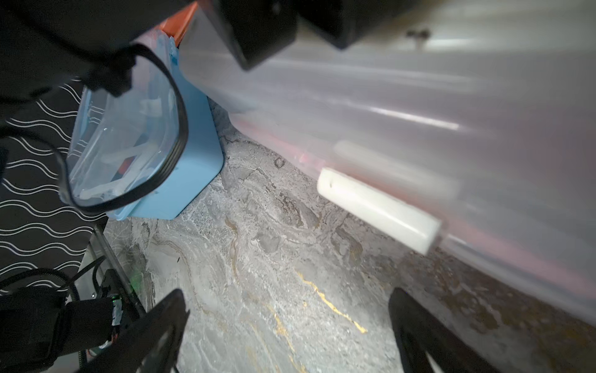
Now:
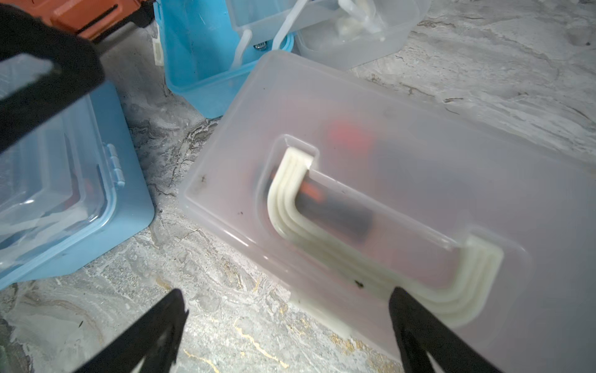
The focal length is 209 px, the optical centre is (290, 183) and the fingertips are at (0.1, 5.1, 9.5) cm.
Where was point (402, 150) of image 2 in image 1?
out of view
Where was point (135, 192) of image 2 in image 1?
[203, 137]
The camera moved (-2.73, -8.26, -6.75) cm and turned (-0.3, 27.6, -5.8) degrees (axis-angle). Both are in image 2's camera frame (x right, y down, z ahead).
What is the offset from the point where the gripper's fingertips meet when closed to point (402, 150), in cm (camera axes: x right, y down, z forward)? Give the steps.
In image 1: out of view, so can't triangulate
Depth: about 13.3 cm
Right of the camera = (x - centre x) * depth / focal length = (402 - 290) * 13.3 / 209 = 7.1 cm
Down from the camera = (y - centre y) * depth / focal length = (150 - 183) * 13.3 / 209 = -2.1 cm
From the fingertips = (right, down, depth) - fingertips = (7.1, -2.1, 13.3) - (0.1, 5.1, 9.5) = (7.0, -7.2, 3.8) cm
Is that point where the fingertips would close? no
